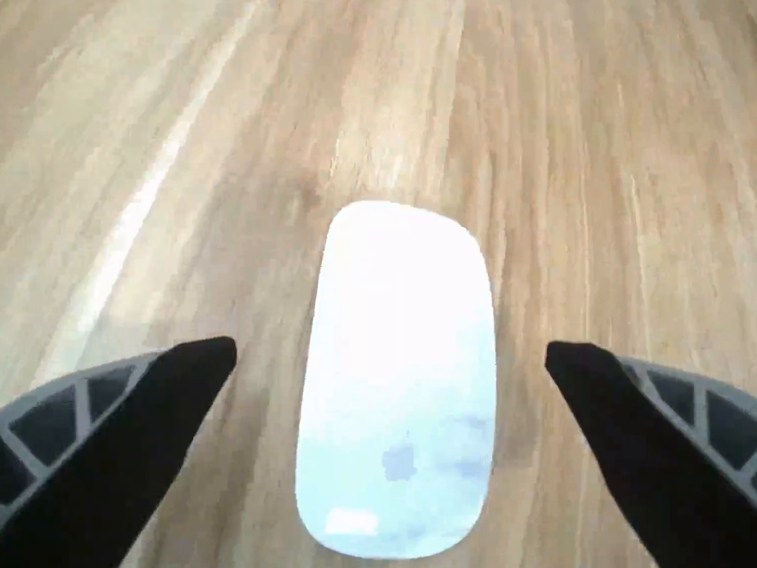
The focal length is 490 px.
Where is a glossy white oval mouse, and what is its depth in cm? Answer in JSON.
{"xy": [397, 383], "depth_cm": 15.5}
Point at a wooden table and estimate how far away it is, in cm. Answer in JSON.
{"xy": [243, 77], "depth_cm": 20.1}
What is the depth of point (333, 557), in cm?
12.7
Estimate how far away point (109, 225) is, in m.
0.157
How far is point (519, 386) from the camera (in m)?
0.166
